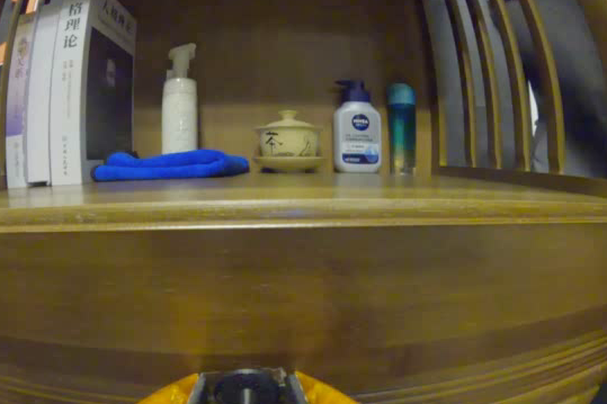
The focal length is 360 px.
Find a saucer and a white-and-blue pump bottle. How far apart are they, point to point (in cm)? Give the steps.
Saucer: pixel (289, 165), depth ≈ 39.8 cm
White-and-blue pump bottle: pixel (357, 127), depth ≈ 42.3 cm
Offset across the image ≈ 11.2 cm
Depth offset = 42.3 − 39.8 = 2.5 cm
Distance = √(offset across the image² + depth offset²) = √(11.2² + 2.5²) = 11.5 cm
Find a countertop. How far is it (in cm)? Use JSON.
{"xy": [253, 203], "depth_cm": 12.6}
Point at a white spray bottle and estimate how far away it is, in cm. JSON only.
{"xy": [178, 101], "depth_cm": 40.7}
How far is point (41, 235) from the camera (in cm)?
12.3
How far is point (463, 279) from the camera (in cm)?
12.8
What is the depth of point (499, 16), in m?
0.235
